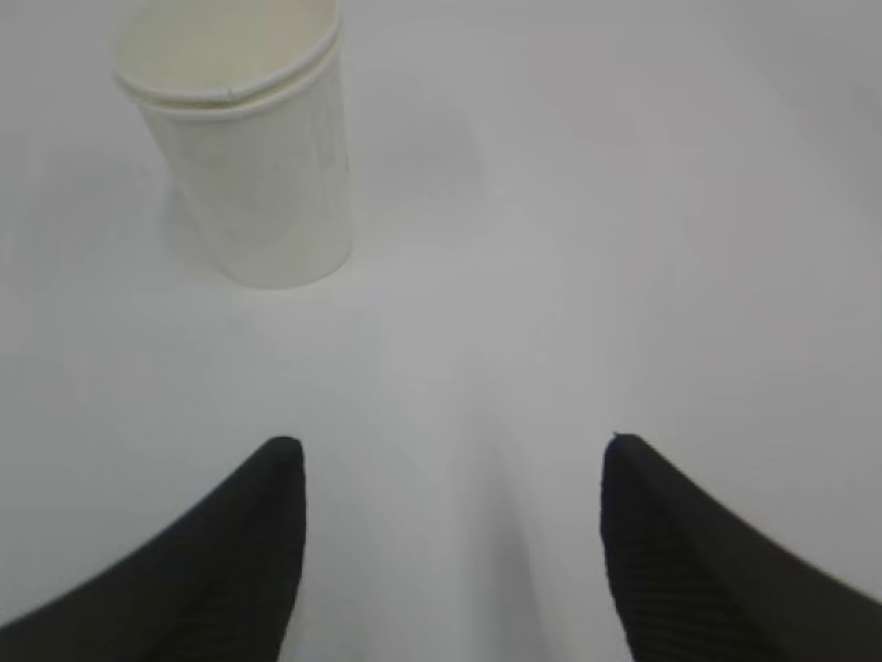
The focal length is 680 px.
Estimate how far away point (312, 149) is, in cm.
20.9
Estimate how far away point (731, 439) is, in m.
0.201
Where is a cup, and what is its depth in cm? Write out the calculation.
Position in the image: (248, 145)
Opposite edges: (159, 146), (346, 139)
Size in pixels = √((346 − 159)² + (146 − 139)²) = 187 px
True size ≈ 5.7 cm
Distance = focal length × true size / size in pixels = 680 × 5.7 / 187 = 20.7 cm
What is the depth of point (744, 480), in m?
0.192
